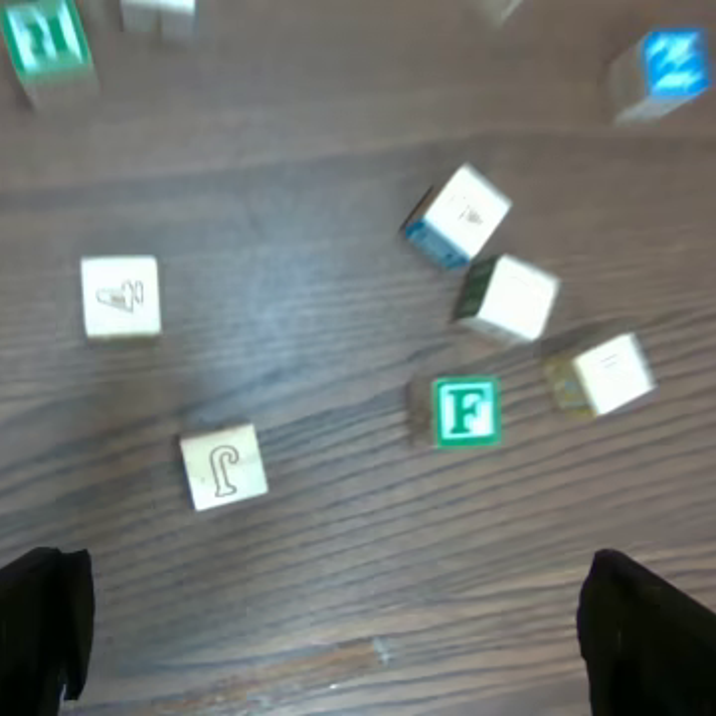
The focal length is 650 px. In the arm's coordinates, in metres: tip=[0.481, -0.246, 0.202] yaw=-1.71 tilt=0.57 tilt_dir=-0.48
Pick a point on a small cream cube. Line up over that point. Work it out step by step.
Small cream cube: at (512, 289)
Spot straight below the gripper: (222, 475)
Offset right in the picture ≈ 0.125 m
Offset up in the picture ≈ 0.081 m
Picture right, in the arm's axes = (cos(yaw), sin(yaw)) = (cos(-1.71), sin(-1.71)) = (-0.139, -0.990)
Picture up, in the arm's axes = (-sin(yaw), cos(yaw)) = (0.990, -0.139)
Move = offset right · picture right + offset up · picture up = 0.125 · (-0.139, -0.990) + 0.081 · (0.990, -0.139) = (0.063, -0.135) m
Goal = tip + move = (0.481, -0.246) + (0.063, -0.135) = (0.544, -0.381) m
Distance to move = √(0.063² + (-0.135)²) = 0.149 m
Already lined up (within 0.02 m)? 0.149 ≥ 0.02, so no
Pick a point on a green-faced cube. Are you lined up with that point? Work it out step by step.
Green-faced cube: at (42, 28)
Spot straight below the gripper: (222, 475)
Offset right in the picture ≈ -0.075 m
Offset up in the picture ≈ 0.175 m
Picture right, in the arm's axes = (cos(yaw), sin(yaw)) = (cos(-1.71), sin(-1.71)) = (-0.139, -0.990)
Picture up, in the arm's axes = (-sin(yaw), cos(yaw)) = (0.990, -0.139)
Move = offset right · picture right + offset up · picture up = -0.075 · (-0.139, -0.990) + 0.175 · (0.990, -0.139) = (0.184, 0.050) m
Goal = tip + move = (0.481, -0.246) + (0.184, 0.050) = (0.665, -0.196) m
Distance to move = √(0.184² + 0.050²) = 0.191 m
Lined up (within 0.02 m)? 0.191 ≥ 0.02, so no
